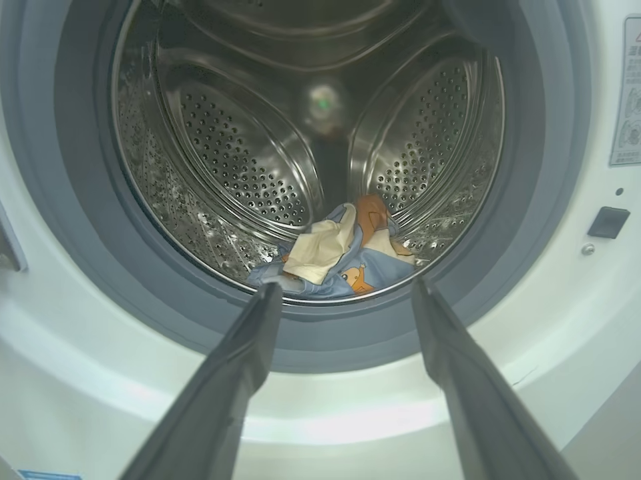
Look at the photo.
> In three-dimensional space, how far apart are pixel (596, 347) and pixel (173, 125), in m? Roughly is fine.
0.55 m
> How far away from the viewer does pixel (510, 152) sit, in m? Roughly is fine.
0.20 m
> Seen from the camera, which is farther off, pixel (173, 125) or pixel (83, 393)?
Pixel (173, 125)
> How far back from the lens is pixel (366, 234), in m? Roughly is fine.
0.35 m
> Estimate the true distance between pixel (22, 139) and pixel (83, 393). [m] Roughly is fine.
0.18 m
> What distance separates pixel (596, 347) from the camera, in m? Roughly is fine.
0.23 m
